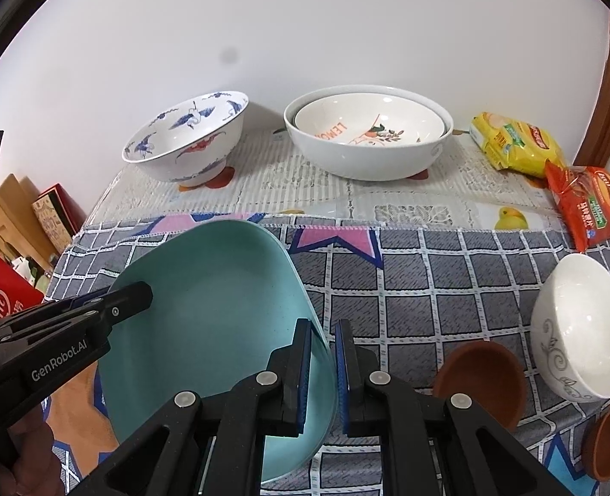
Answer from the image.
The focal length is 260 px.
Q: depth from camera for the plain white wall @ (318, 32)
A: 28.0 cm
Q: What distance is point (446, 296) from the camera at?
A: 18.8 cm
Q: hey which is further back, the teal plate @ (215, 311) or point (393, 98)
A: Point (393, 98)
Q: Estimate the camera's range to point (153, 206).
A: 31.6 cm
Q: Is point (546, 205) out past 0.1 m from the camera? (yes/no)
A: Yes
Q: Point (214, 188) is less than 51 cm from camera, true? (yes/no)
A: Yes
